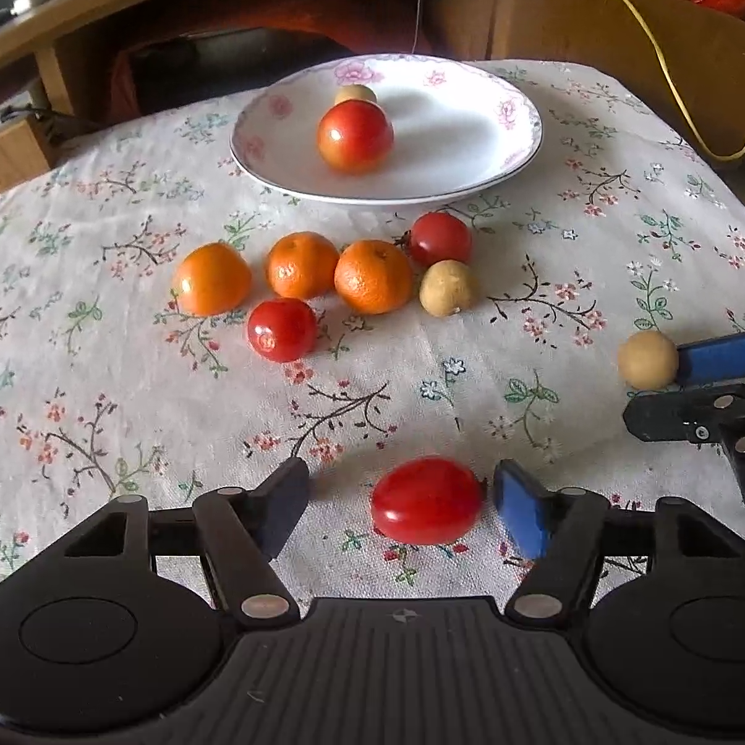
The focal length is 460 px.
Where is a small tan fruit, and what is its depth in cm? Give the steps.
Pixel: (448, 290)
Opposite edges: (419, 297), (474, 278)
Span in pixels = sqrt((474 - 419)^2 + (297 - 278)^2) = 58 px
Physical span ≈ 2.4 cm
Distance from the camera = focal length * physical span / span in pixels = 460 * 2.4 / 58 = 19.0 cm
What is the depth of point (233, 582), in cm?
6.5
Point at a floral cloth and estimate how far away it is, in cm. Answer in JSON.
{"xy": [67, 384], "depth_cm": 17.6}
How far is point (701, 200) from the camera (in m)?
0.245
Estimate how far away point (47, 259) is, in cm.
21.9
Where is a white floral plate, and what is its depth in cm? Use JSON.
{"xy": [465, 128], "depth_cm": 27.1}
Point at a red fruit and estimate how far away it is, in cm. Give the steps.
Pixel: (428, 502)
Opposite edges: (371, 500), (481, 500)
Span in pixels = 481 - 371 = 110 px
Physical span ≈ 3.4 cm
Distance from the camera = focal length * physical span / span in pixels = 460 * 3.4 / 110 = 14.2 cm
